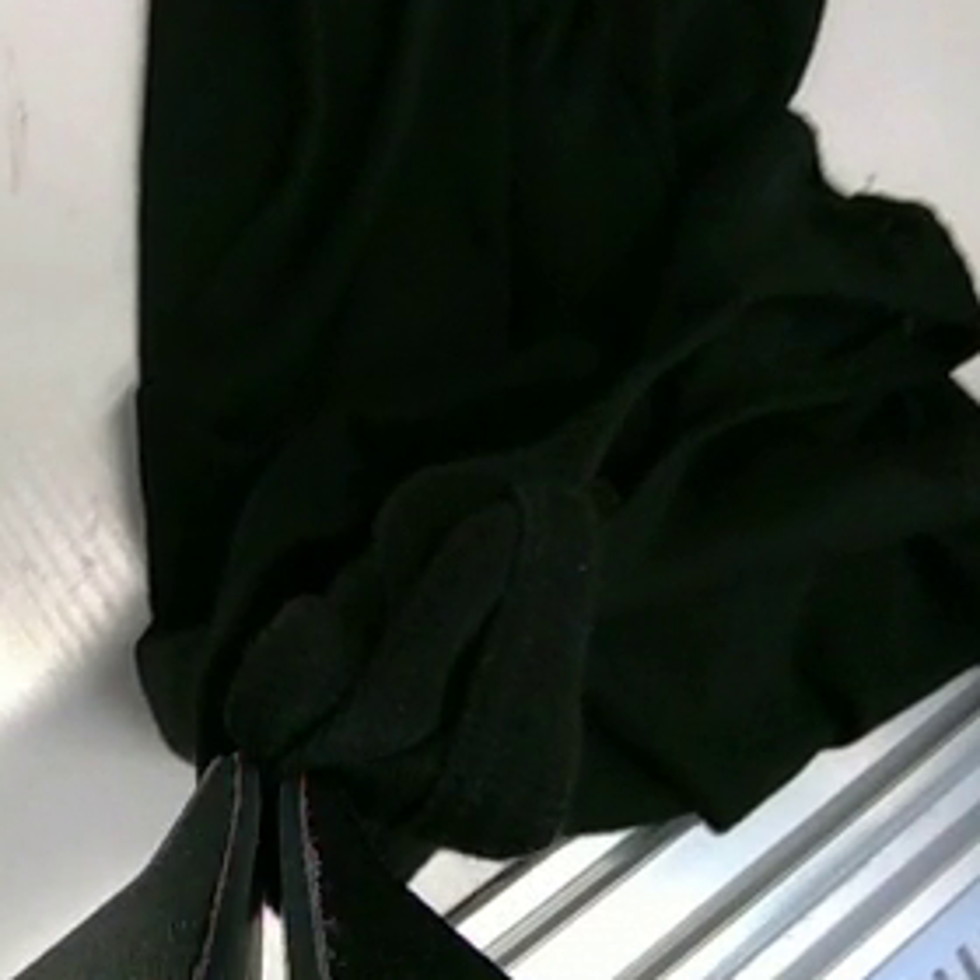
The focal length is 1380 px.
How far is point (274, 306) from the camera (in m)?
0.360
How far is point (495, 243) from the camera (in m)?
0.375
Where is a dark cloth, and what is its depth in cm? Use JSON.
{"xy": [502, 316], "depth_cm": 37.7}
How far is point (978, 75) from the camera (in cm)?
45.3
